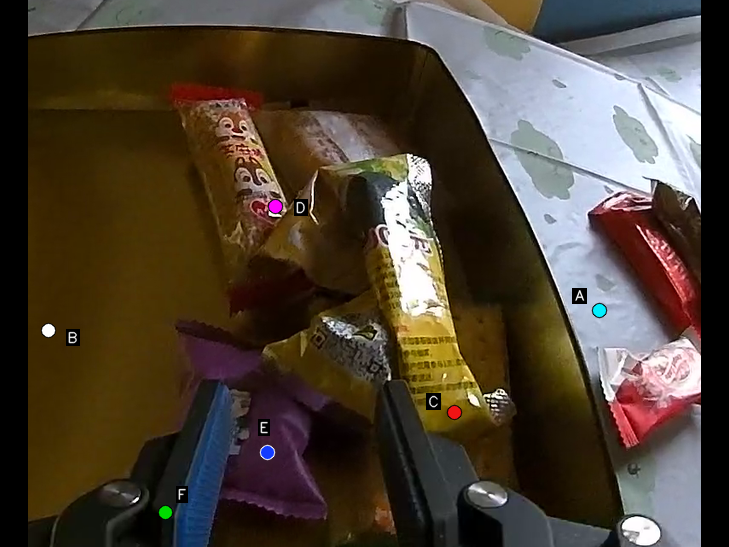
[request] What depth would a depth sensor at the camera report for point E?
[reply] 0.142 m.
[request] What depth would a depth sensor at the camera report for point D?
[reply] 0.196 m.
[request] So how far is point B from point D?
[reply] 0.101 m.
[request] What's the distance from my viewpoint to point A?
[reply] 0.250 m.
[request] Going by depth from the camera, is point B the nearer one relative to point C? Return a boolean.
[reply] False
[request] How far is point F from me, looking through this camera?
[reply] 0.069 m.
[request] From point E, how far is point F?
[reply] 0.075 m.
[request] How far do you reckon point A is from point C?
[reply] 0.139 m.
